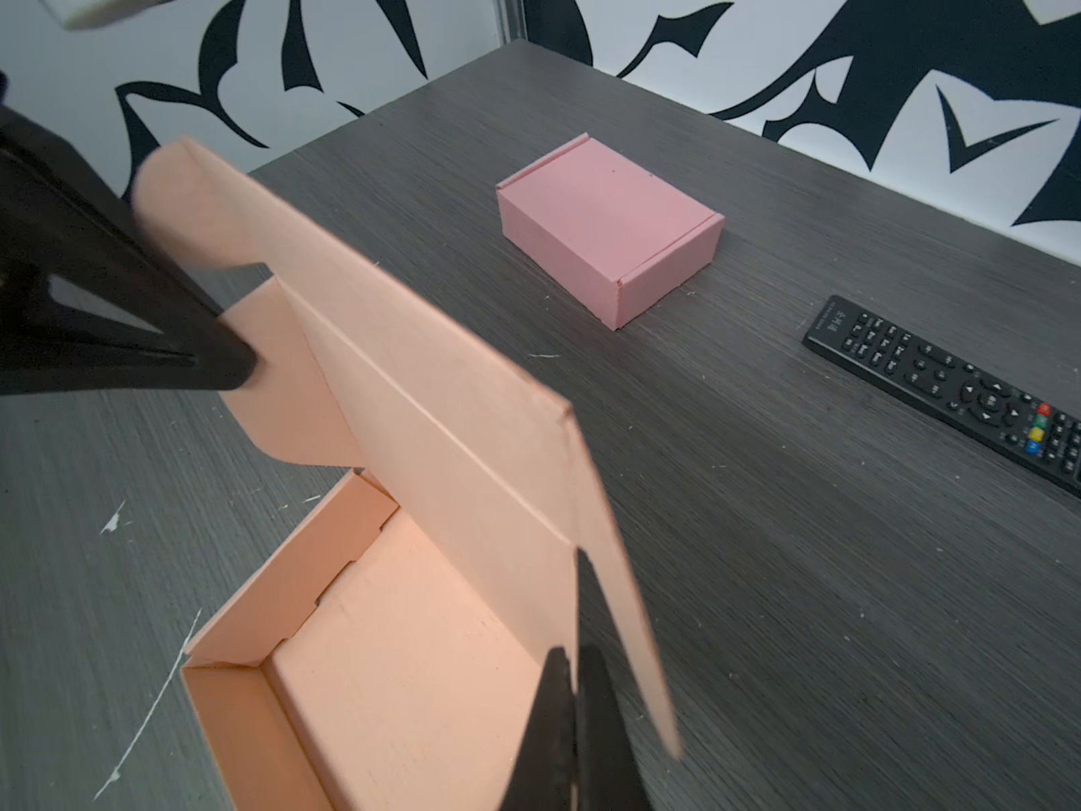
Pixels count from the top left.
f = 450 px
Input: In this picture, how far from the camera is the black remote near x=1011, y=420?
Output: Roughly 25.9 cm.
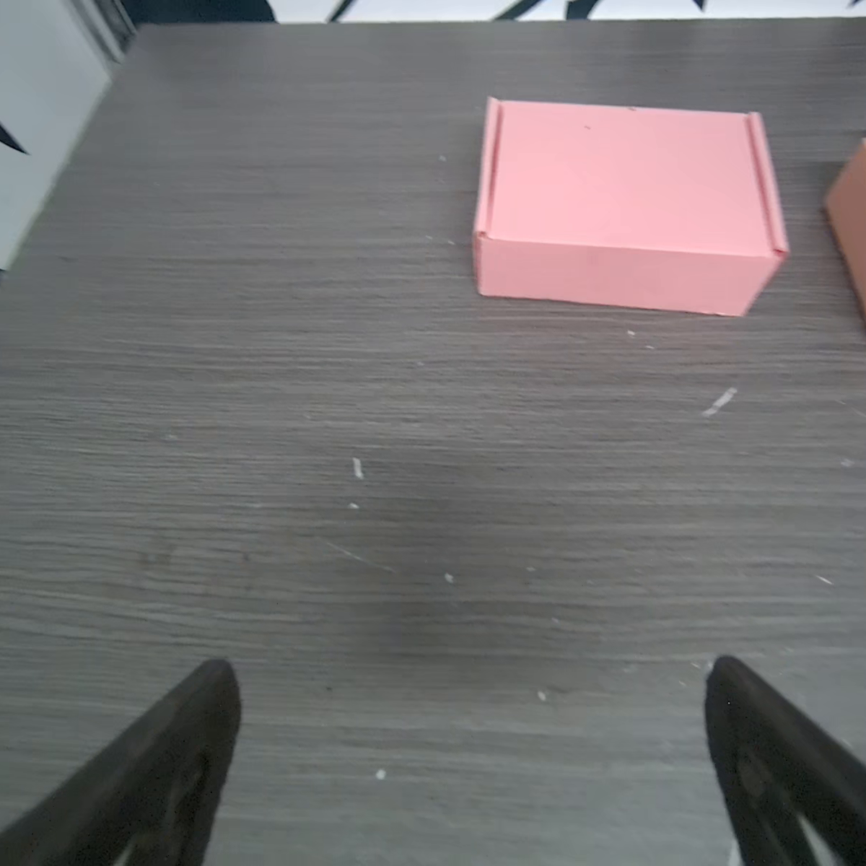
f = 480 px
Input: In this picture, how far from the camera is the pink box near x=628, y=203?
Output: Roughly 25.3 cm.
